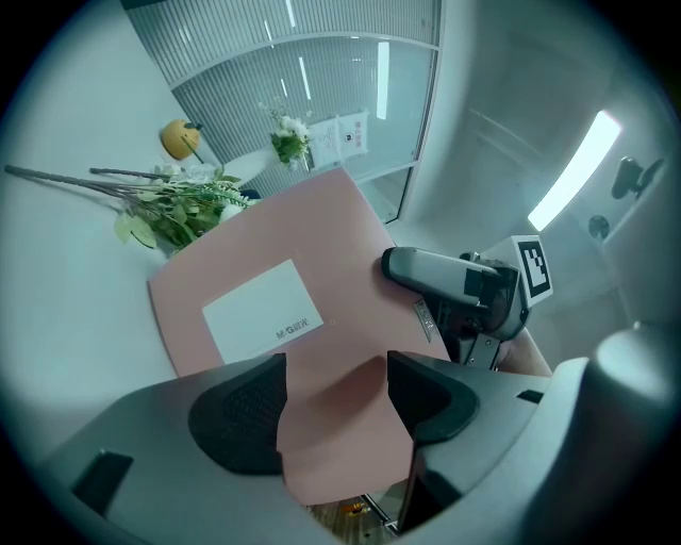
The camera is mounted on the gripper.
The white label @ (263,313) is how far from the camera?
114mm
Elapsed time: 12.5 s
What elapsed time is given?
The elapsed time given is 12.5 s.
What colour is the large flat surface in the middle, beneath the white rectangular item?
The large flat surface is pink.
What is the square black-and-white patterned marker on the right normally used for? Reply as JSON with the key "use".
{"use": "helping a camera track position and orientation"}
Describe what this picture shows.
A fisheye view from a gripper shows a pink surface with a white rectangular item on it, artificial-looking flowers and leaves to the left, a second gripper-like device to the right, and a ribbed glass panel behind.
